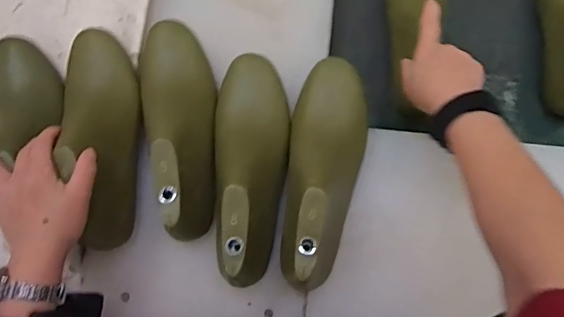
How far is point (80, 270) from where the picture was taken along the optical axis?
523 mm

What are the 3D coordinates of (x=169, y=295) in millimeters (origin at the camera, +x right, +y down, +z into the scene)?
(-121, 147, 517)

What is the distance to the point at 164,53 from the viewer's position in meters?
0.54

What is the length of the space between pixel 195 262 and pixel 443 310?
0.853 ft

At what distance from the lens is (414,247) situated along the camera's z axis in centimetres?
51.2

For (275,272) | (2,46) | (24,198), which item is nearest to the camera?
(24,198)

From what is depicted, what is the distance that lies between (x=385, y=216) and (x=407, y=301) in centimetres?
9.3

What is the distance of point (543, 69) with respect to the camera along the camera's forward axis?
60.6 cm

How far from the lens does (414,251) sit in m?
0.51

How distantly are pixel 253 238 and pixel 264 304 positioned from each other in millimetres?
98

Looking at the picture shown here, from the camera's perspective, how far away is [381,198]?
1.766 feet

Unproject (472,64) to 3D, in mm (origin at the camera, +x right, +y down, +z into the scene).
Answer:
(200, -99, 505)

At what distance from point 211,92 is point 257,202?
0.15m

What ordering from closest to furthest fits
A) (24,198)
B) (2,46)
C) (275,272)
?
(24,198) < (275,272) < (2,46)

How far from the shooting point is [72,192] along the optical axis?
1.437 ft

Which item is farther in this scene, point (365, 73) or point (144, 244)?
point (365, 73)

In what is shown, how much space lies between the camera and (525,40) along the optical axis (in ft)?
2.03

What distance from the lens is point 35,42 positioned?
585mm

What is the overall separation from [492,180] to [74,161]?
37.1cm

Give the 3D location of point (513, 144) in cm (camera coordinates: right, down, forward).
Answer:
(18.3, -1.1, 38.1)

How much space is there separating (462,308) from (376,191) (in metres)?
0.15

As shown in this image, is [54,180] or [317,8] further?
[317,8]

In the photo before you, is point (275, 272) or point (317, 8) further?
point (317, 8)
